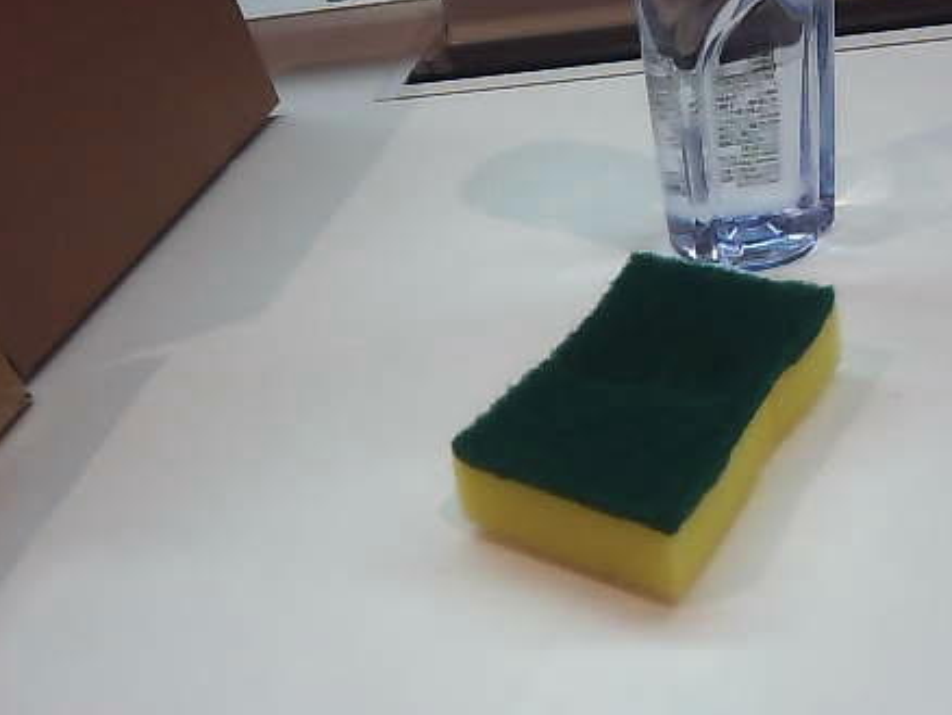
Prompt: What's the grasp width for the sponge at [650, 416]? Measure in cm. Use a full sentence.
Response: To fit around the sponge at [650, 416], the fingers should spread 7.0cm.

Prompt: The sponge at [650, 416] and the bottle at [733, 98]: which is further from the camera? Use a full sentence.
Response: Looking at the sponge at [650, 416] and the bottle at [733, 98], the one further back is the bottle.

